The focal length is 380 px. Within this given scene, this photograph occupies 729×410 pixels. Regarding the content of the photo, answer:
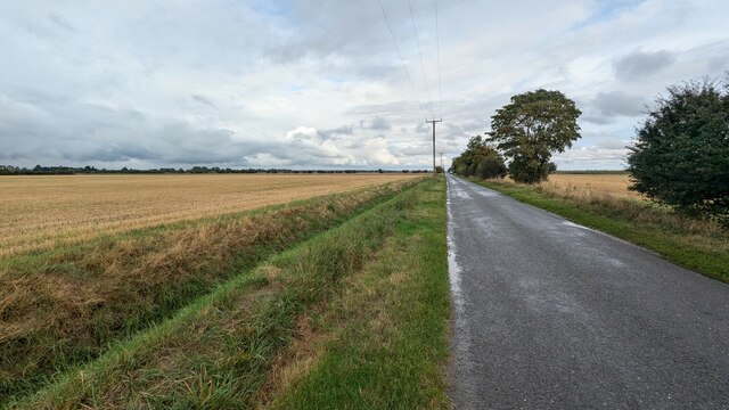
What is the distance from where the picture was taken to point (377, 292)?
656 cm

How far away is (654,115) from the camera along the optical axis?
15.3 metres

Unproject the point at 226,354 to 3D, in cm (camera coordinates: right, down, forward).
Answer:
(-162, 176, 441)

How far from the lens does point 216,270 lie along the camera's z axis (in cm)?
946

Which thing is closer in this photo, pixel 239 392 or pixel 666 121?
pixel 239 392

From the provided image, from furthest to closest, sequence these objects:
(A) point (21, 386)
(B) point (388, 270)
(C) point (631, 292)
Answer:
(B) point (388, 270) > (C) point (631, 292) > (A) point (21, 386)

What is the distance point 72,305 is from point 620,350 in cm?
815

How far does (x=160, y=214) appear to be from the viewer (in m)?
17.6

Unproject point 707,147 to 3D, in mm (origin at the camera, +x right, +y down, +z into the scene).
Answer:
(10197, -1708, 11164)

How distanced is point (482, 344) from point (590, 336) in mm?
1439

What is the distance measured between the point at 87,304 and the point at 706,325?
31.1 feet

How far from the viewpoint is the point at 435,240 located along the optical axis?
11000mm

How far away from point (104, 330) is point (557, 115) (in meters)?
41.9

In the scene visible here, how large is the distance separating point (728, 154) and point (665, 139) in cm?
359

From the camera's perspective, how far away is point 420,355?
4238 millimetres

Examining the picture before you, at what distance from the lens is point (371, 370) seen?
395 centimetres

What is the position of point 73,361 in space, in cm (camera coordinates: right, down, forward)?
(-444, 239, 574)

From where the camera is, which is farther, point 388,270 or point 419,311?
point 388,270

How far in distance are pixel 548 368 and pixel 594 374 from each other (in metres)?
0.43

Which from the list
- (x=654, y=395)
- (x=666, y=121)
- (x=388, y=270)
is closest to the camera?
(x=654, y=395)

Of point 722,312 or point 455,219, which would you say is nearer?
point 722,312

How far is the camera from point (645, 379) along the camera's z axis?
3.77 meters

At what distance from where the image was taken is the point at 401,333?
477cm
